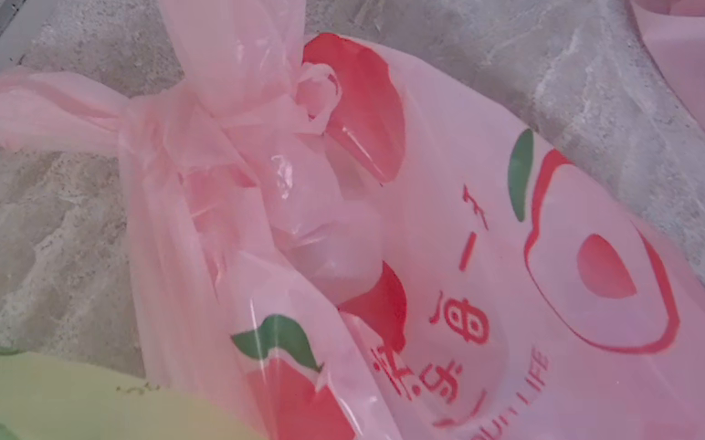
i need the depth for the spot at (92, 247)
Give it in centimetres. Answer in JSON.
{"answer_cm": 25.8}
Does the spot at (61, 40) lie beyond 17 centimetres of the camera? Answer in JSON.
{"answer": true}
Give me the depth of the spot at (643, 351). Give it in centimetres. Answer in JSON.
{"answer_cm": 21.0}
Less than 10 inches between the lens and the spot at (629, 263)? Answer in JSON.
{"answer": true}
